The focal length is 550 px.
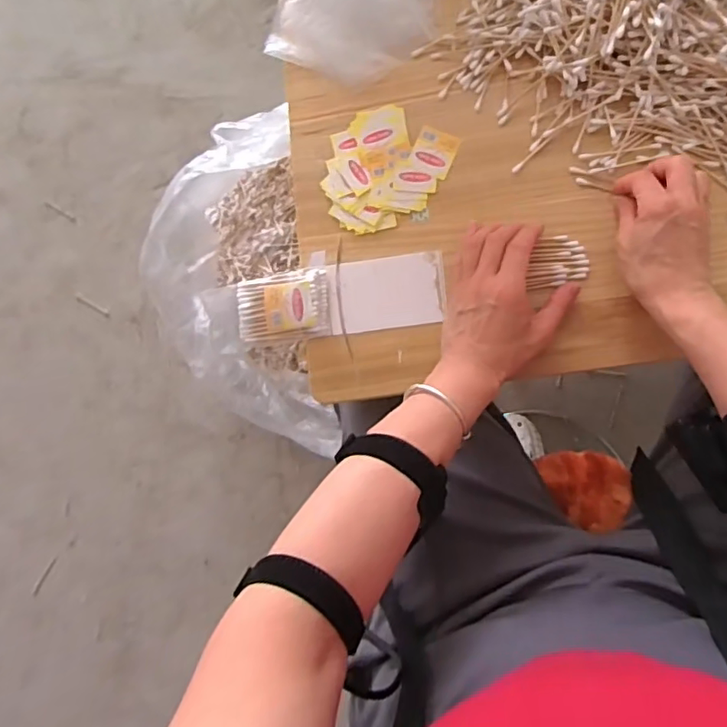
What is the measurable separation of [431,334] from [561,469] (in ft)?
0.591

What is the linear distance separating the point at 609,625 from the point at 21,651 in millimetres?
1209

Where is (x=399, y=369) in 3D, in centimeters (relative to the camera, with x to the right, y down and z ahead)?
(3.4, 0.2, 47.9)

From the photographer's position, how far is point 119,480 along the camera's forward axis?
1.199m

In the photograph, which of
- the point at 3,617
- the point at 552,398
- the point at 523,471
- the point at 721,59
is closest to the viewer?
the point at 721,59

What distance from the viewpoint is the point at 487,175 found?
1.476 feet

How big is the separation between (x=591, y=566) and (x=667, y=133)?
349 millimetres

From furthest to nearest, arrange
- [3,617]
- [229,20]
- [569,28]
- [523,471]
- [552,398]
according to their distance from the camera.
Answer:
[3,617], [229,20], [552,398], [523,471], [569,28]

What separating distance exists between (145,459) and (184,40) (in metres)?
0.830

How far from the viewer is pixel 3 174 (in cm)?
126.6

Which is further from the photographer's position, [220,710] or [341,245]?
[341,245]

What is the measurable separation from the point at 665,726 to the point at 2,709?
1379mm

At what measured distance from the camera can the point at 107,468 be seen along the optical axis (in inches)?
47.53

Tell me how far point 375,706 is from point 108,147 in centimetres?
111.0

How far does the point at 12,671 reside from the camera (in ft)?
4.090

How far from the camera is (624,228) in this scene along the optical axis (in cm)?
39.4

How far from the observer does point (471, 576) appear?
1.420 feet

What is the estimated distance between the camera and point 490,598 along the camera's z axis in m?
0.416

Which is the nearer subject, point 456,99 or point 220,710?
point 220,710

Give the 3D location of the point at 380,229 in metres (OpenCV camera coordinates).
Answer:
(0.017, -0.119, 0.474)

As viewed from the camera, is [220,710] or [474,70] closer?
[220,710]

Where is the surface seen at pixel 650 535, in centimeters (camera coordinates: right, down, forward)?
(22.9, 13.4, 42.7)

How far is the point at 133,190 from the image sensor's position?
46.17 inches
